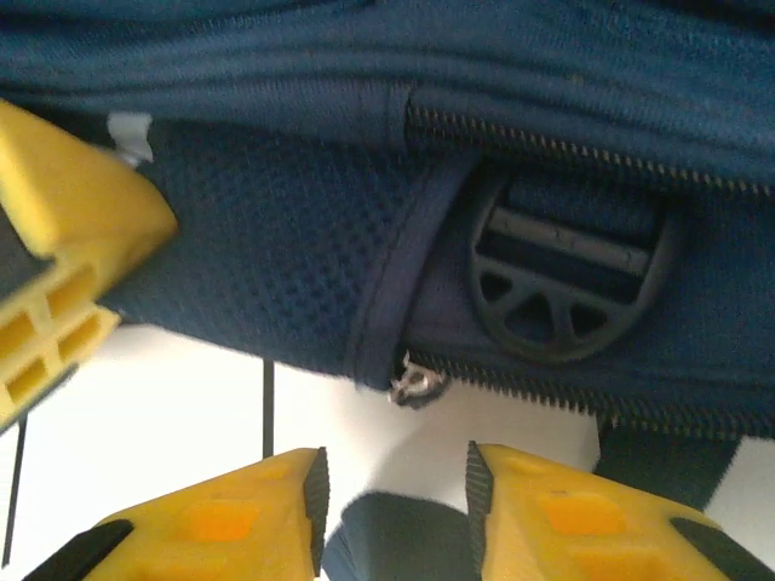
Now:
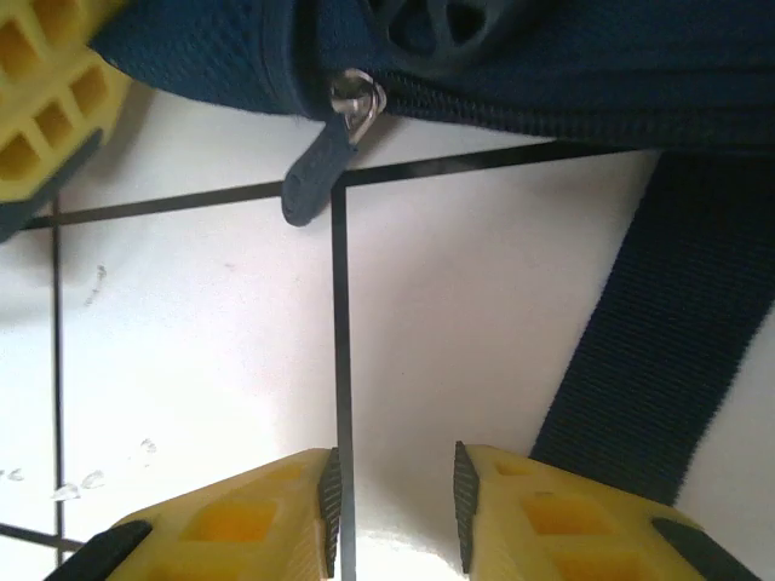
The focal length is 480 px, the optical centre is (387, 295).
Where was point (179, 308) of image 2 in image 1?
[141, 397]
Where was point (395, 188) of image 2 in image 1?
hidden
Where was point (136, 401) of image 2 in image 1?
[95, 476]
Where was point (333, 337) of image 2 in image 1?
[263, 416]
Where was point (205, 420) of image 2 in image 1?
[156, 488]
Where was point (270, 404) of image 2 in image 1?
[212, 471]
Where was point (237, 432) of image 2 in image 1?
hidden
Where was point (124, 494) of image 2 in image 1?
hidden
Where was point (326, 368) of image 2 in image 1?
[257, 440]
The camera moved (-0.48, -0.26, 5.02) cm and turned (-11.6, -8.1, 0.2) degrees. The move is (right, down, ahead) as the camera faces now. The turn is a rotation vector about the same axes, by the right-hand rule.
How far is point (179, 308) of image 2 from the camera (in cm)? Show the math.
Same point in image 1: (141, 397)
Lens distortion: small
Corrected for the turn = (141, 397) rotated by (11.6, 8.1, -0.2) degrees = (226, 296)
Parallax in x = 226 - 179 = 47 px
Pixels from centre = 226 - 387 = -161 px
Depth = (focal length * move right - pixels from centre * move ahead) / parallax = (480 * (-0.48) - (-161) * 5.02) / 47 = (-230.4 - (-808.22)) / 47 = 577.82 / 47 = 12.3 cm
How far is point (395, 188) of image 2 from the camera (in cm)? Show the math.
Same point in image 1: hidden, so can't triangulate
Estimated depth ~ 10.6 cm
